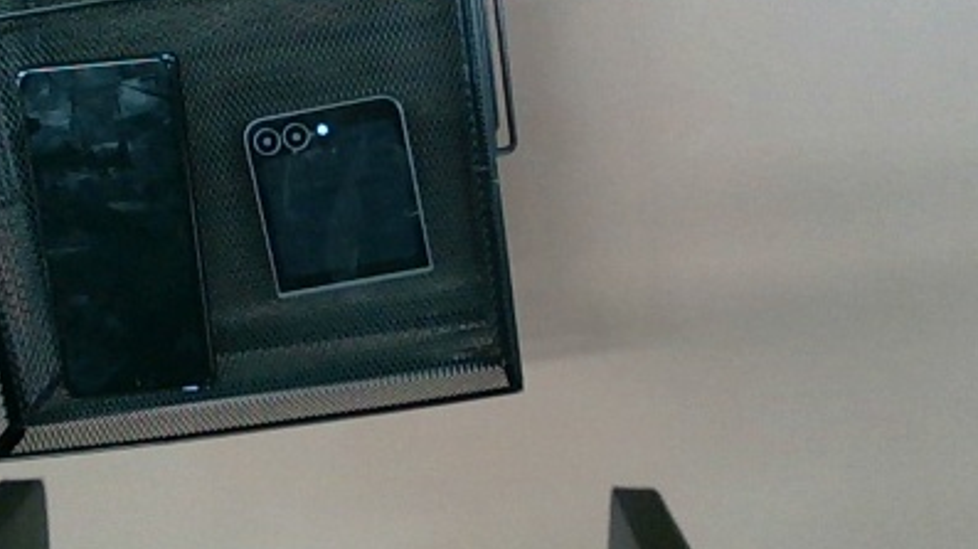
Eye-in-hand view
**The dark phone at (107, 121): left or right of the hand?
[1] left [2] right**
[1] left

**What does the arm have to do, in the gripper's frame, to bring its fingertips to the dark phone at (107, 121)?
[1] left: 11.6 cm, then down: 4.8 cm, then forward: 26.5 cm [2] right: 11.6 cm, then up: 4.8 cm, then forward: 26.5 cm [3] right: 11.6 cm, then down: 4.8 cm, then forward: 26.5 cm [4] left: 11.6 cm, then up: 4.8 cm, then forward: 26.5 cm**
[4] left: 11.6 cm, then up: 4.8 cm, then forward: 26.5 cm

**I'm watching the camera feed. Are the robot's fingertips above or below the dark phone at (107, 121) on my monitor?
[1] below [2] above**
[1] below

